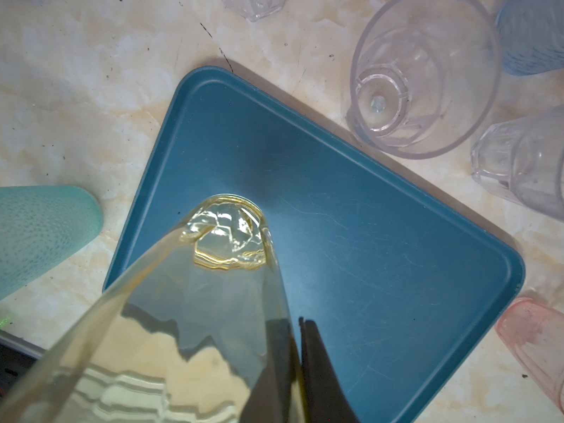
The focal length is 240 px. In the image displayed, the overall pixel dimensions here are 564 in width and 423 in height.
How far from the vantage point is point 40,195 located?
0.206m

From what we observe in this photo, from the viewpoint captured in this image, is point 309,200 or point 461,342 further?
point 461,342

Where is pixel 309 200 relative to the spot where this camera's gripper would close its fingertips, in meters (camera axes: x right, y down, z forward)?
(0.023, -0.060, 0.139)

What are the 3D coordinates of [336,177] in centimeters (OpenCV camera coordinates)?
(5.3, -3.1, 22.8)

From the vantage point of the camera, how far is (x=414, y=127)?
21.8cm

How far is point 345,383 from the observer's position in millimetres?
282

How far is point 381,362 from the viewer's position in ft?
0.895

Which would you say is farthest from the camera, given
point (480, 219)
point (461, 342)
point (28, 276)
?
point (461, 342)

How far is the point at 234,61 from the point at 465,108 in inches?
8.54

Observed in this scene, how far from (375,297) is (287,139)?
182 millimetres

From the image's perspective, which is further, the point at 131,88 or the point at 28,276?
the point at 131,88

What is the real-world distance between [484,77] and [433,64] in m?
0.049

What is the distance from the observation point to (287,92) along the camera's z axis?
218mm

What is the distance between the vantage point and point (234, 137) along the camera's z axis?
225 mm

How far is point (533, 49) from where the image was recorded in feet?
0.543

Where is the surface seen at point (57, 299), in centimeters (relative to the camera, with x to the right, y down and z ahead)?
(-25.1, 9.1, 27.8)

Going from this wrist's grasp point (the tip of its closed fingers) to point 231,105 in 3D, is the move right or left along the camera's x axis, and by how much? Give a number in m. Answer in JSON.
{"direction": "left", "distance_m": 0.050}

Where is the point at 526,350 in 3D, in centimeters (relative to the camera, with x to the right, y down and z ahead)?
(23.2, 12.3, 21.6)

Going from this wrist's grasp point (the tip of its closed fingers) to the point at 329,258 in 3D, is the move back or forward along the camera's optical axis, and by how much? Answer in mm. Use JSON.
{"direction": "forward", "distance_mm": 151}

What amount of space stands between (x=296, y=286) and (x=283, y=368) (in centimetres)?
18.7

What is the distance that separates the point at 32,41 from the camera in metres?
0.219

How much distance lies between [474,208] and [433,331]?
13.4cm

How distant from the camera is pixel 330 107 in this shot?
0.219 m

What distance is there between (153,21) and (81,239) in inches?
7.67

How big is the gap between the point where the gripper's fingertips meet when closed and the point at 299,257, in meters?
0.153

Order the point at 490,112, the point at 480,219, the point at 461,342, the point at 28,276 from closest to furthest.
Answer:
the point at 28,276 → the point at 490,112 → the point at 480,219 → the point at 461,342

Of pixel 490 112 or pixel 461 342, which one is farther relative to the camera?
pixel 461 342
